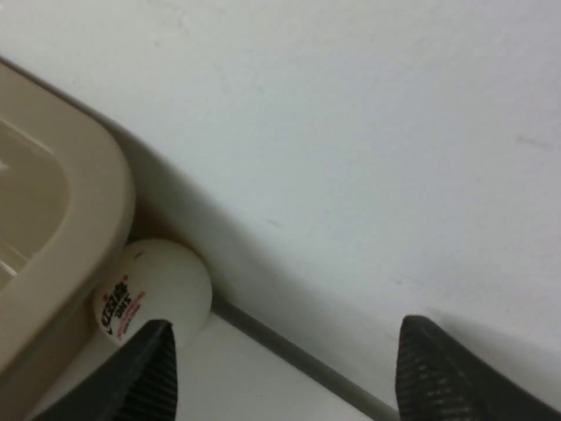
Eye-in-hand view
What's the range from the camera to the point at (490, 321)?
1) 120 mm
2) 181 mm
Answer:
1
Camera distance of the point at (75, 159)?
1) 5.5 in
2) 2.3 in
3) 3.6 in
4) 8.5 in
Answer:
1
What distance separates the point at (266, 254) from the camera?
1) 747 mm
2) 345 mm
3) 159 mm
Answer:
3
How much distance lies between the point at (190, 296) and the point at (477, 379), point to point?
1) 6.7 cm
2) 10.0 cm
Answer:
2
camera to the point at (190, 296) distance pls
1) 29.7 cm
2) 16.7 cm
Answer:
2
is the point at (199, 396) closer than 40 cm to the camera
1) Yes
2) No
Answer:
1
